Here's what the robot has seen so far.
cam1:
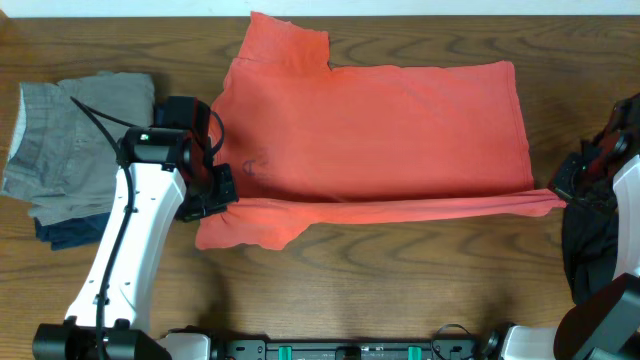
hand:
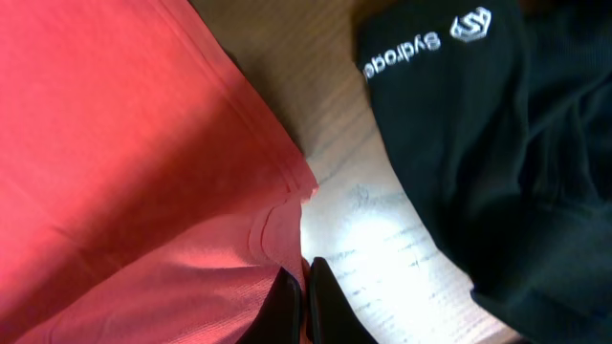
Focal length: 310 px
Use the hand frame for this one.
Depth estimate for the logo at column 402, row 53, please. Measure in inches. Approximately 7 inches
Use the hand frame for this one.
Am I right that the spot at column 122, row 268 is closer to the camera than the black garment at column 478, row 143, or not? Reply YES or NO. NO
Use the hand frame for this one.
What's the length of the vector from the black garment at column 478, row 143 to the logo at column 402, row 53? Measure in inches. Approximately 3 inches
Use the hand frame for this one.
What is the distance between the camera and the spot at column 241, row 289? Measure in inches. Approximately 8 inches
